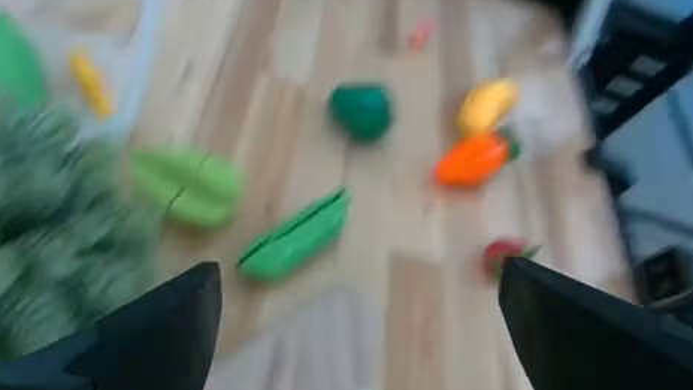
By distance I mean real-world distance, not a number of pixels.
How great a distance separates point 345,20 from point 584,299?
1.590ft

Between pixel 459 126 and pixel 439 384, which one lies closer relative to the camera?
pixel 439 384

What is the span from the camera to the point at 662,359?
2.54 inches

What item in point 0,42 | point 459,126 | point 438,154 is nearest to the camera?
point 0,42

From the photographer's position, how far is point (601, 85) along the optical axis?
781 millimetres

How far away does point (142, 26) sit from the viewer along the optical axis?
41.6 centimetres

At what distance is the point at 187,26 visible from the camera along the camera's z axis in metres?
0.435

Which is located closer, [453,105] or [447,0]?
[453,105]

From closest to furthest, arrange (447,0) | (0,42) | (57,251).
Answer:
(57,251)
(0,42)
(447,0)

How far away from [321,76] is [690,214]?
2.137m

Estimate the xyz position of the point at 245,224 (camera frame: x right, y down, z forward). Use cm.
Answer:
(-7.3, 2.2, 34.6)

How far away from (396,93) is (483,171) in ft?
0.392

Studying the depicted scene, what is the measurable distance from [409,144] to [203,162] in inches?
7.99

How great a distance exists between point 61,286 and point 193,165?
0.489 feet

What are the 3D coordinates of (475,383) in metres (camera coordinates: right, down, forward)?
(0.090, 0.132, 0.343)

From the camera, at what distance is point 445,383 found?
0.335 m

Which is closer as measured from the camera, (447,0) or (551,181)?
(551,181)

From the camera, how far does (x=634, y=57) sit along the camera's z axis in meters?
0.739

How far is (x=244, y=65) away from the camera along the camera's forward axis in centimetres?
43.3

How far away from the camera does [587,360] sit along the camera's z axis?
7.9cm

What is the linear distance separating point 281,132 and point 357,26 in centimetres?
18.7

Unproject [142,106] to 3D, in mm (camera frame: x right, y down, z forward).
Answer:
(-161, -69, 370)

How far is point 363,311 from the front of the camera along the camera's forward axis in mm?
334
